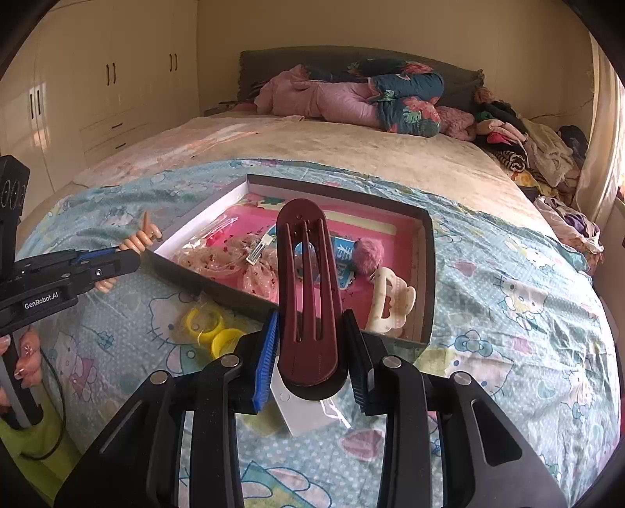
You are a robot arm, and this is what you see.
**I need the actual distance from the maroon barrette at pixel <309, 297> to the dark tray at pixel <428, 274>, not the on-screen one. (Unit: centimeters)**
16.8

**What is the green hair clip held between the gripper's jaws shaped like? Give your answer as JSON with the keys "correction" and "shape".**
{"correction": "The clip is maroon, not green", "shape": "a long oval with narrow slots"}

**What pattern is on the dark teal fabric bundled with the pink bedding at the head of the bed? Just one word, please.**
Floral

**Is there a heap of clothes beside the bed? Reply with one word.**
Yes

